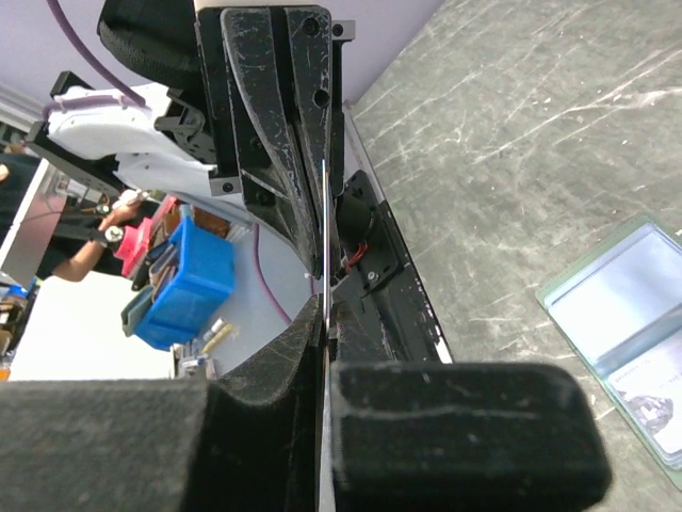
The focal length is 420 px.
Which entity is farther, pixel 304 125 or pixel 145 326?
pixel 145 326

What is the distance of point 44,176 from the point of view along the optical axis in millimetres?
834

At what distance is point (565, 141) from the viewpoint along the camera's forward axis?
0.390m

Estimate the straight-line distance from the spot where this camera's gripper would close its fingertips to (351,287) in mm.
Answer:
388

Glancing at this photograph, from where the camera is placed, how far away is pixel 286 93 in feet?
0.647

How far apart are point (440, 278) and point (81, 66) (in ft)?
2.017

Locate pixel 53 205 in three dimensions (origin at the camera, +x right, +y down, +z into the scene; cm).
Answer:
(-64.2, -10.4, 90.1)

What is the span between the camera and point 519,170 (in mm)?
417

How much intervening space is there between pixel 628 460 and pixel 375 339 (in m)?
0.254

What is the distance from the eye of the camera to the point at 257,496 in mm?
49

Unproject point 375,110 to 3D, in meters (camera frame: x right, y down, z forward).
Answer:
(0.042, -0.226, 0.664)

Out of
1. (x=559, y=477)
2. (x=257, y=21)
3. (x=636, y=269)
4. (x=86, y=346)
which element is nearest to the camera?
(x=559, y=477)

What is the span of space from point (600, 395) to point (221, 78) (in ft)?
1.044

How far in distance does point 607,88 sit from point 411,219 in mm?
234

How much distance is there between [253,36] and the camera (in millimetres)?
186

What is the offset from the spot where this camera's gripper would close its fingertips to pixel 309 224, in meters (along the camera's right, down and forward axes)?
(-0.014, -0.029, 0.030)

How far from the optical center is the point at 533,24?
47.6cm

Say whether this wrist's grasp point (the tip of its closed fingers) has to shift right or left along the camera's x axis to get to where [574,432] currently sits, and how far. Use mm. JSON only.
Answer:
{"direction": "right", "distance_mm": 20}

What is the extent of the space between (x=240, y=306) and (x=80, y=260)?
1.025 meters

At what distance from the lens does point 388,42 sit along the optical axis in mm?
677

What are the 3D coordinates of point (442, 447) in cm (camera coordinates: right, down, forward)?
(0.7, 1.4, 3.0)

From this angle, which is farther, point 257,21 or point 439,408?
point 257,21

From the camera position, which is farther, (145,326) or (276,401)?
(145,326)

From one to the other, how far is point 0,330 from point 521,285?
2996 millimetres

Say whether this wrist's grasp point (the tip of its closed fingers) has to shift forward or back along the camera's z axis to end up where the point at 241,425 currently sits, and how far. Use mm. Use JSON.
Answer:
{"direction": "back", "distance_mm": 107}

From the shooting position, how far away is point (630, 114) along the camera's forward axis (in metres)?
0.353

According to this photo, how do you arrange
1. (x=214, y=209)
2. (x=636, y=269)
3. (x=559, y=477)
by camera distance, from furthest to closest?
(x=214, y=209)
(x=636, y=269)
(x=559, y=477)
